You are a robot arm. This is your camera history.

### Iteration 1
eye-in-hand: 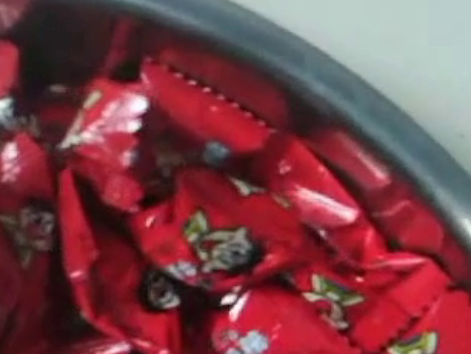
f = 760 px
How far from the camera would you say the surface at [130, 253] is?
14 cm

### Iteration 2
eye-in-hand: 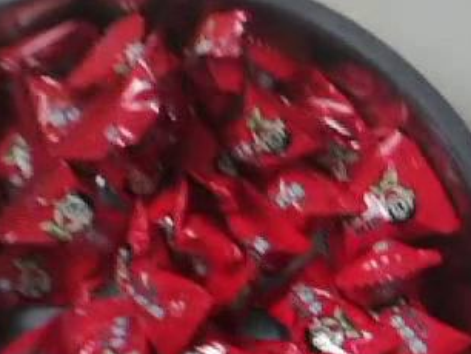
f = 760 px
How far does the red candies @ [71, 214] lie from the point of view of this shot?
23 cm
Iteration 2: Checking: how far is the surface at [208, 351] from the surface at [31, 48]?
11 cm

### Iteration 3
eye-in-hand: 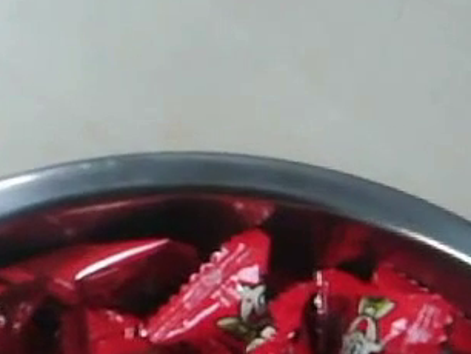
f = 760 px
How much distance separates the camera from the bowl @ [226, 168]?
15 cm
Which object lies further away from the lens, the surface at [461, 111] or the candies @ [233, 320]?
the surface at [461, 111]
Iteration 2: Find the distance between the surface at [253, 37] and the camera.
24 cm

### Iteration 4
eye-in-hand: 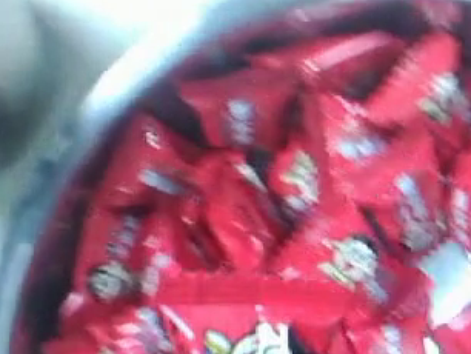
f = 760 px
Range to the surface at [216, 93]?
20 cm
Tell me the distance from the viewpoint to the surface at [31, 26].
22 cm
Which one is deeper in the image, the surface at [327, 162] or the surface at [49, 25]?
the surface at [49, 25]
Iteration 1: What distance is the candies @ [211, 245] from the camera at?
13 cm
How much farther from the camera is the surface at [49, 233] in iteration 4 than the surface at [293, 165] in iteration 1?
6 cm
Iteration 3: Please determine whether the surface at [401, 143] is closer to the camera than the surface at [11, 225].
nope
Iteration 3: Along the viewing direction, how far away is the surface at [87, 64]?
19 cm
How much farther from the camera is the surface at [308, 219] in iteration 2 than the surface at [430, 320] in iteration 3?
9 cm
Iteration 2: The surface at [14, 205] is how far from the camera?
23 cm
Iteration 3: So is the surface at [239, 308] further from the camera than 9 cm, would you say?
yep
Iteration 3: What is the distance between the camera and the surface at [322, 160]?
18 cm
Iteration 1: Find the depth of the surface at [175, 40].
13 cm
